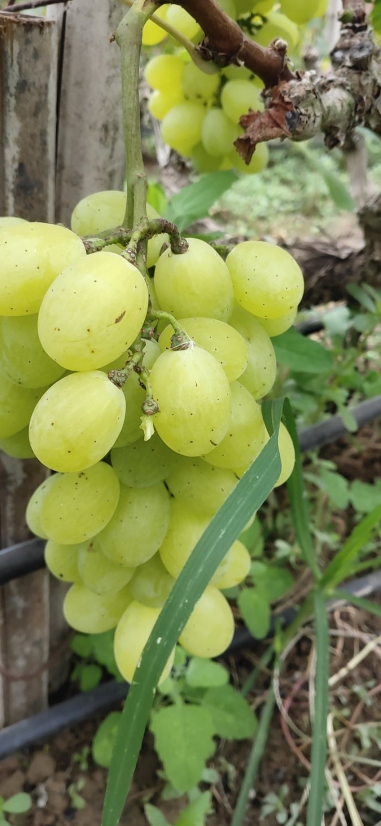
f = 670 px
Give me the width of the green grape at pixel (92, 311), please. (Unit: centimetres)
around 2.2 cm
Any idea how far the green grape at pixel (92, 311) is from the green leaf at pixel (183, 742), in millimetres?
around 231 mm
